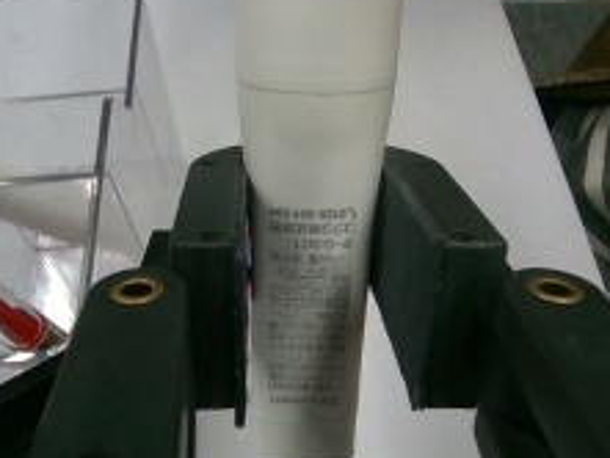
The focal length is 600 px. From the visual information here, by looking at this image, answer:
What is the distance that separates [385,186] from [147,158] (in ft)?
0.318

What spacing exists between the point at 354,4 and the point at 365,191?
26 mm

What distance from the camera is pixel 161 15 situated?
0.305 m

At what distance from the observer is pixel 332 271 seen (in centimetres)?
9.2

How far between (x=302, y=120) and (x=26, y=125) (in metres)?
0.154

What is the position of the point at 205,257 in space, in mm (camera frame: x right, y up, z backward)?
(-12, -3, -72)

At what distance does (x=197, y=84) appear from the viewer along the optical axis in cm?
27.8

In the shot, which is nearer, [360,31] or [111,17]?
[360,31]

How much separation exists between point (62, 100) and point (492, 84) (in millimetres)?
183

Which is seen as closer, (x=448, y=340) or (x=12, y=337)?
(x=448, y=340)

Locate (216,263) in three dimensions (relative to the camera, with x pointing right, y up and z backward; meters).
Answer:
(-0.011, -0.004, -0.072)

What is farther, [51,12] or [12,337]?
[51,12]

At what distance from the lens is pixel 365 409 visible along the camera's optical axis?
19.7cm

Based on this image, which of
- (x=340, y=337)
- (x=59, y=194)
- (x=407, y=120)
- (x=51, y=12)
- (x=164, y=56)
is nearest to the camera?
(x=340, y=337)

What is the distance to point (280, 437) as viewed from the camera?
106 millimetres

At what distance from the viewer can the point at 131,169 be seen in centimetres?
14.6

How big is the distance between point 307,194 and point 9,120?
5.84 inches

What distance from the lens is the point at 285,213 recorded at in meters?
0.087

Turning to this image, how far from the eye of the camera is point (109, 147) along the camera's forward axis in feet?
0.415

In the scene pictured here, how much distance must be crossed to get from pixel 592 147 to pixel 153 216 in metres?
0.234

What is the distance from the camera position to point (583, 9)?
1269 millimetres

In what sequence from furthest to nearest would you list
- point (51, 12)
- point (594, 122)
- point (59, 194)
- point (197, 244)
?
point (594, 122), point (51, 12), point (59, 194), point (197, 244)

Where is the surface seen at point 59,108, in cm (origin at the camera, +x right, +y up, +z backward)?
(-8.7, 4.2, -20.6)
